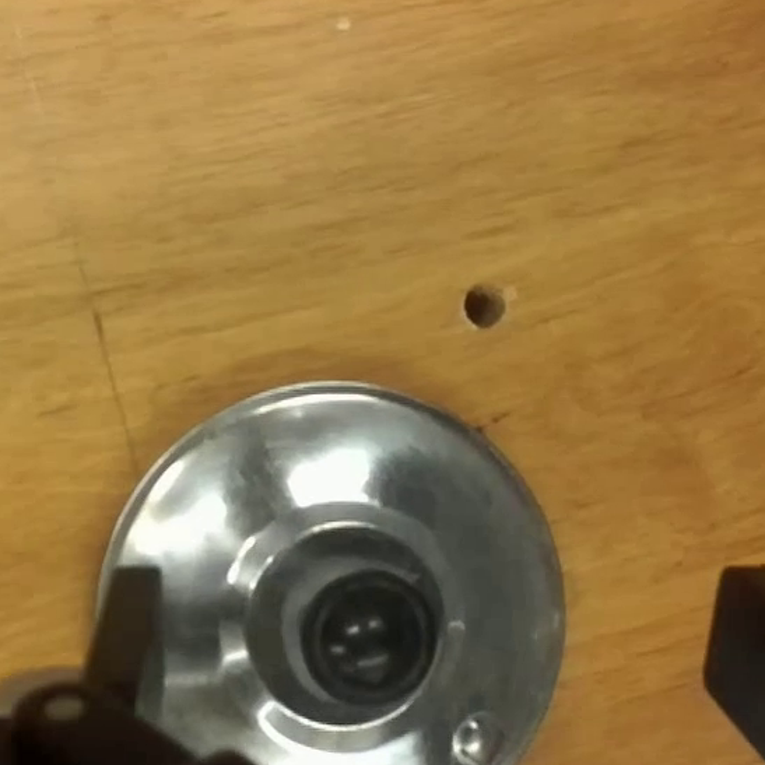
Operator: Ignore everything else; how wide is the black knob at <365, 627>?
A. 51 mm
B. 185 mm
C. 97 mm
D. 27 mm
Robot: D
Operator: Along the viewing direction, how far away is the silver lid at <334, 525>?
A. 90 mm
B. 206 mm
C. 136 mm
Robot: B
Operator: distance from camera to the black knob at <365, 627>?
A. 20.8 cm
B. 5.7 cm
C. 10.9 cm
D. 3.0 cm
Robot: A
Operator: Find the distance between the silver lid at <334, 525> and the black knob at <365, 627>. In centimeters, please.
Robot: 2.2 cm
